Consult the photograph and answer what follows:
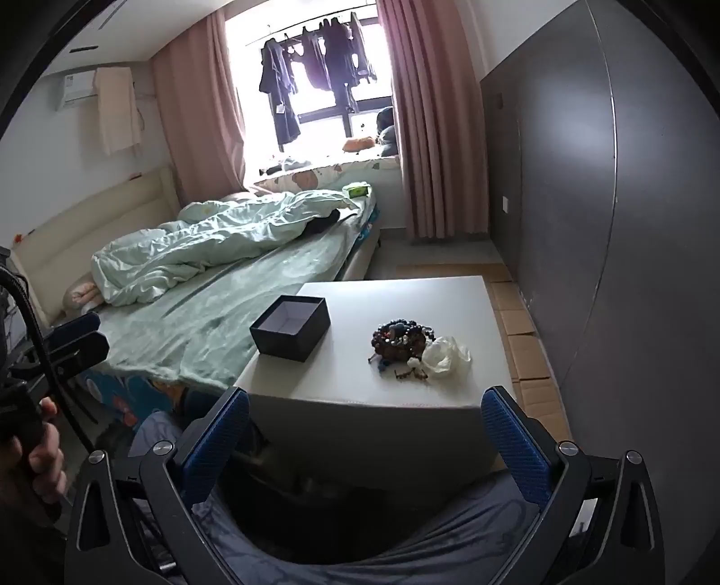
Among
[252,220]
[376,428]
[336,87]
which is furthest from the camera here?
[336,87]

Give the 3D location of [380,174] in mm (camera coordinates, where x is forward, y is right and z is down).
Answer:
(1790, 118, -956)

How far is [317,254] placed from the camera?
0.885 m

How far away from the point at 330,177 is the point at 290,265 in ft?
4.378

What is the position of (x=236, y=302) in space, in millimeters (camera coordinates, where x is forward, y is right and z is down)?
(662, -329, -19)

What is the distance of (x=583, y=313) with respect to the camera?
607 millimetres

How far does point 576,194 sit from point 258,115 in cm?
284.0

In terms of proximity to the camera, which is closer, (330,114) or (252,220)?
(252,220)

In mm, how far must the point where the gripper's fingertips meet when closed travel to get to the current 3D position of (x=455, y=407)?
240

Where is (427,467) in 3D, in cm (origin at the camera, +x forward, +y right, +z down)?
(43.3, 11.5, 28.4)

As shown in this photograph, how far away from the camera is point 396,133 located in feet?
5.159

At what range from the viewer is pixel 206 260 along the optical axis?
96.0 centimetres

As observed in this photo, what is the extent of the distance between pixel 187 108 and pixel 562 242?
274.6 centimetres

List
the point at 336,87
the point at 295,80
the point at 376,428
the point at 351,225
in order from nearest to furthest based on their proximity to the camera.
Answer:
the point at 376,428 → the point at 351,225 → the point at 336,87 → the point at 295,80

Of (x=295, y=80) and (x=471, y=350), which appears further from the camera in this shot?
(x=295, y=80)

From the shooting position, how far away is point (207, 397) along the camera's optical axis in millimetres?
425

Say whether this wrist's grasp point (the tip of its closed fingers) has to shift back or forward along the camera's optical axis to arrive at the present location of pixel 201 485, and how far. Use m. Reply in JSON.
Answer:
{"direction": "back", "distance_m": 0.067}

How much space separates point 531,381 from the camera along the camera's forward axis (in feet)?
2.625

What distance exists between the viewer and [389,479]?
0.503 metres

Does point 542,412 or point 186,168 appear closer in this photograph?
point 542,412

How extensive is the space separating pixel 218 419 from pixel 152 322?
0.835 metres

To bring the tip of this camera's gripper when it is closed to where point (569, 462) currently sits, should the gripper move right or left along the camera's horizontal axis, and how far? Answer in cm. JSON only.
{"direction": "right", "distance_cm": 5.8}

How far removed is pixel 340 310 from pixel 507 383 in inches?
13.80

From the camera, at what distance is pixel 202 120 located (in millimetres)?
1597

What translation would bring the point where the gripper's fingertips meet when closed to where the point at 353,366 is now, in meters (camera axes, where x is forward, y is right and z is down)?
(0.295, -0.017, 0.051)

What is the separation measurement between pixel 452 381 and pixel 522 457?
11.91 inches

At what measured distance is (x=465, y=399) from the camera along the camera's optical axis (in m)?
0.329
